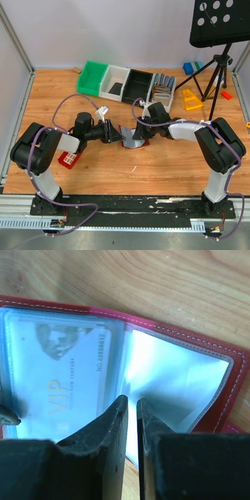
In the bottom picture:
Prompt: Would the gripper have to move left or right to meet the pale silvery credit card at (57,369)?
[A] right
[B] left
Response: [B]

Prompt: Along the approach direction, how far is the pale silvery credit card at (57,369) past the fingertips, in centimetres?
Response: 0.7 cm

